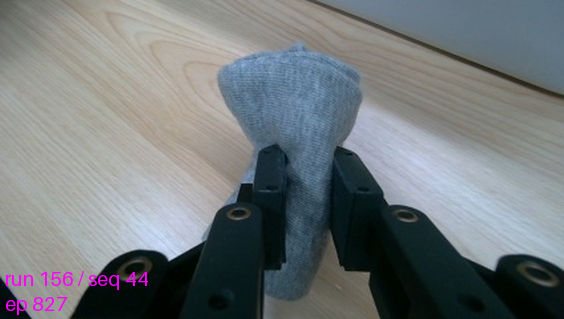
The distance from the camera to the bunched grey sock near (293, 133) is 3.5 in.
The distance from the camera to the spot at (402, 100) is 5.6 in.
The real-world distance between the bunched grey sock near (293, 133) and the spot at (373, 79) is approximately 3.2 in.
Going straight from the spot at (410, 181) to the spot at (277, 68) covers 3.2 in.
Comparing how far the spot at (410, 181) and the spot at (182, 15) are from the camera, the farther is the spot at (182, 15).
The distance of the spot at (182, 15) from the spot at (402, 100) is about 5.5 in.
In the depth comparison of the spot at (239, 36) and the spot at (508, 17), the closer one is the spot at (508, 17).
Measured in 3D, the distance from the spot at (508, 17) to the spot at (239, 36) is 5.0 in.
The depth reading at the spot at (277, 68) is 3.3 in.
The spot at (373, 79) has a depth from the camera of 5.8 in.
